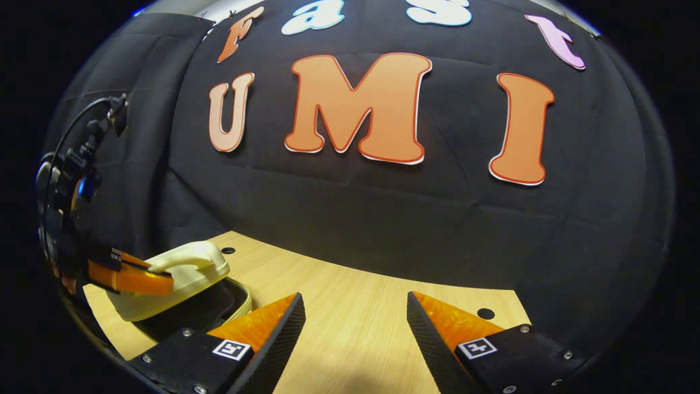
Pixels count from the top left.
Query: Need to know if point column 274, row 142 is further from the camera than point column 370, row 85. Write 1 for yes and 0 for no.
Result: 1
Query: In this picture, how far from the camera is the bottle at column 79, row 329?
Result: I don't see a bottle.
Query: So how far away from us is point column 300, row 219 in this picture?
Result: It's about 61.0 centimeters away.
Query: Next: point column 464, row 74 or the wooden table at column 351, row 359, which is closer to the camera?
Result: The wooden table at column 351, row 359 sits closer.
